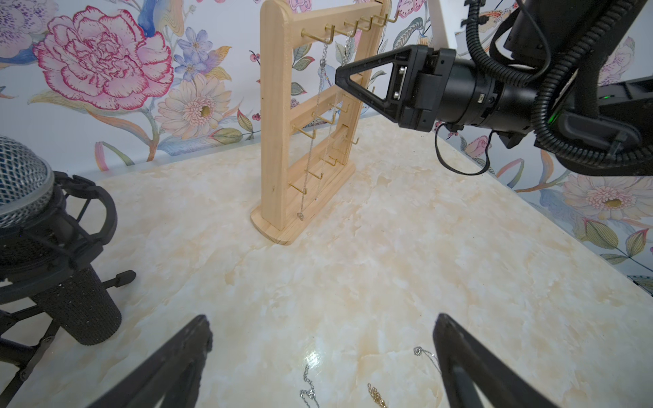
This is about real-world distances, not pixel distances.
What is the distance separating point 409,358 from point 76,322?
36.3 cm

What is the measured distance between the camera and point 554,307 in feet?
1.22

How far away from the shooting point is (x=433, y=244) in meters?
0.42

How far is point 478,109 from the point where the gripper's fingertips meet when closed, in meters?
0.23

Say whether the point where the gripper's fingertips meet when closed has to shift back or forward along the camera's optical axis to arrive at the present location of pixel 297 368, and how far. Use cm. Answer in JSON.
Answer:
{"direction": "forward", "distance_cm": 17.3}

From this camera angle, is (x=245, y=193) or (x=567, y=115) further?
(x=245, y=193)

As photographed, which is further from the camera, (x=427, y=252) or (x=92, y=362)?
(x=427, y=252)

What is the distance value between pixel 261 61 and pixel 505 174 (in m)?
0.71

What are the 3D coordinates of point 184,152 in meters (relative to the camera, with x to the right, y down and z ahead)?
(-0.289, -0.091, 0.478)

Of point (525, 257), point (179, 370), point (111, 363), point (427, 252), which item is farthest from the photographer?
point (525, 257)

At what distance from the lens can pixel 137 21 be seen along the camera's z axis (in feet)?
1.04

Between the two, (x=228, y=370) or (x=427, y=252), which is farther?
(x=427, y=252)

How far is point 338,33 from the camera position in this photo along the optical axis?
0.802 ft

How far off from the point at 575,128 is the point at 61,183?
0.40m

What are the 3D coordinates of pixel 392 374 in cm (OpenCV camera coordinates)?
(8.5, 20.1, 28.0)

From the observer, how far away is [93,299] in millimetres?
216

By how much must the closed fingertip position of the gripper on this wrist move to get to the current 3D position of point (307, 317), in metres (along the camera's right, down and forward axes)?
(-0.021, 0.097, 0.208)

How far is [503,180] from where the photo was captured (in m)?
0.64

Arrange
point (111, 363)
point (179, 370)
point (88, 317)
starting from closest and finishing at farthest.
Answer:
point (179, 370), point (88, 317), point (111, 363)

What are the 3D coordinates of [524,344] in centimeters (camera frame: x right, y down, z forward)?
(29.0, 19.6, 32.8)

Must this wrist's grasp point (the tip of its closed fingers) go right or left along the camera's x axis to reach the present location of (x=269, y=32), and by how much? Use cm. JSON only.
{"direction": "left", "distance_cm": 4.5}

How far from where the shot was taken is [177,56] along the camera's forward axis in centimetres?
36.6

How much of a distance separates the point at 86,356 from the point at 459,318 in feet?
1.52

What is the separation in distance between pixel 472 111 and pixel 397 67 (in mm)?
81

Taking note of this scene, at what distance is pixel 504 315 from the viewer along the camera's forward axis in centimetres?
35.1

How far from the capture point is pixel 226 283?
313mm

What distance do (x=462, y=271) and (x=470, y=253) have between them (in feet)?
0.15
